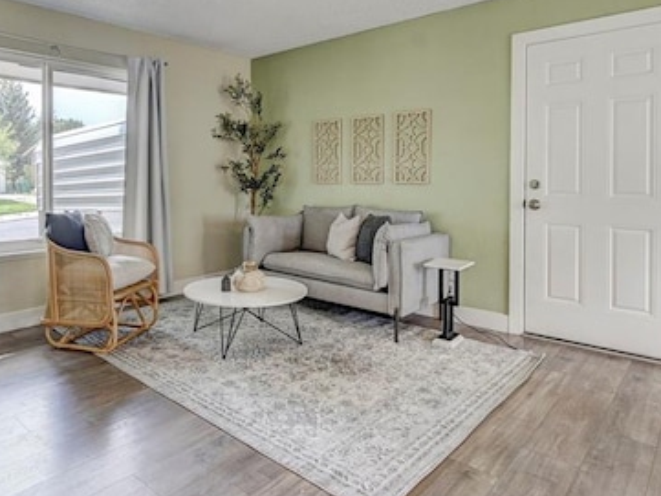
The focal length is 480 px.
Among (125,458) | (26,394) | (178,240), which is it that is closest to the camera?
(125,458)

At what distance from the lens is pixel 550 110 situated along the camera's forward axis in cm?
365

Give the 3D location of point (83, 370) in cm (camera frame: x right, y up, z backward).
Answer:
(-149, -74, -275)

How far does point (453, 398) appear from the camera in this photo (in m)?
2.73

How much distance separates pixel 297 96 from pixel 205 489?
13.1 feet

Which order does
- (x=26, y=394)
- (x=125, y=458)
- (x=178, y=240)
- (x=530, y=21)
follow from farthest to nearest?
(x=178, y=240), (x=530, y=21), (x=26, y=394), (x=125, y=458)

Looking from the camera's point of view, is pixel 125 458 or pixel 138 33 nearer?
pixel 125 458

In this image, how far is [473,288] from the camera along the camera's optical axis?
13.5 feet

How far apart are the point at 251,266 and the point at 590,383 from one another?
2050 millimetres

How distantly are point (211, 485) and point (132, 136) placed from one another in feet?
10.3

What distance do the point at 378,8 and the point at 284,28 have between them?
0.88 meters

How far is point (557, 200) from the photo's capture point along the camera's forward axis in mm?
3699

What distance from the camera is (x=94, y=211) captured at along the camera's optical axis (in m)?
3.89

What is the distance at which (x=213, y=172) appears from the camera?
489 cm

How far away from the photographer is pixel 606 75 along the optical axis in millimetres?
3442

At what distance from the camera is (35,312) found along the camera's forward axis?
350 cm

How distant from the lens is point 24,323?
3.43 meters

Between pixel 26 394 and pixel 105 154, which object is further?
pixel 105 154

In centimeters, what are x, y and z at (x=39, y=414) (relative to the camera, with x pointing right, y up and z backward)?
(-143, -82, -222)

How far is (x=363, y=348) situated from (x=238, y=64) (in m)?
3.44

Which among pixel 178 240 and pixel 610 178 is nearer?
pixel 610 178

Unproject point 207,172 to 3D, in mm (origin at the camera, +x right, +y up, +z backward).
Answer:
(-1306, 789, -4835)

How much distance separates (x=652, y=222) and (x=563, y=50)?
4.15 feet
